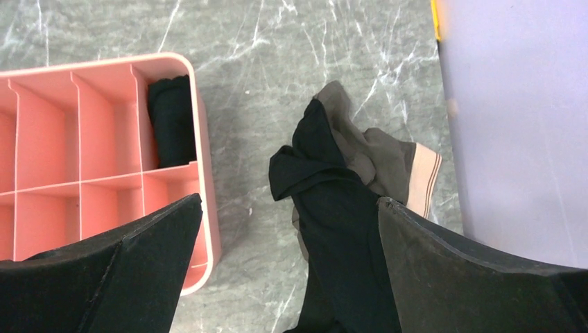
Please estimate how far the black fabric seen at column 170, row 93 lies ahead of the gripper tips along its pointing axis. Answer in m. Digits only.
0.185
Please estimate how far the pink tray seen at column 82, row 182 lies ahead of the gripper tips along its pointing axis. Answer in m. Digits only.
0.092
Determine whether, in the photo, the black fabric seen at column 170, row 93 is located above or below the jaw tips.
above
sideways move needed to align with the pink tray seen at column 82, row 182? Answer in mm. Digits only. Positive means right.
-205
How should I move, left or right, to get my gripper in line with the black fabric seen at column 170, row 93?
left
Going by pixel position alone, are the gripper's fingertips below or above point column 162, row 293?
above
